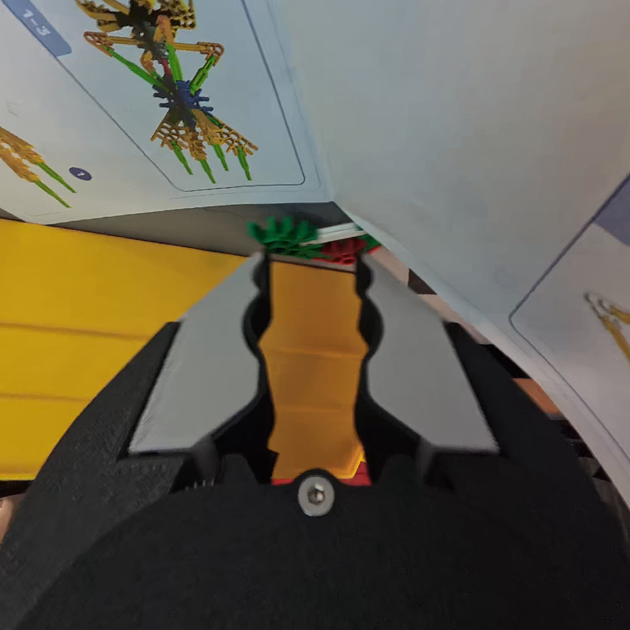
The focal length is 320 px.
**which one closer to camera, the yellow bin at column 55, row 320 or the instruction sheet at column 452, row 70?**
The instruction sheet.

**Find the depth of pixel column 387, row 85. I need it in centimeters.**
6 cm.

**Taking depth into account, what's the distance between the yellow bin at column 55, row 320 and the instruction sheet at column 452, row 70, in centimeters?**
16 cm.

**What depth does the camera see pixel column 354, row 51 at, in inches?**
2 in.

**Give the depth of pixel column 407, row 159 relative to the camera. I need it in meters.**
0.07 m.

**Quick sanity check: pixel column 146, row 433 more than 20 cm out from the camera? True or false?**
False.

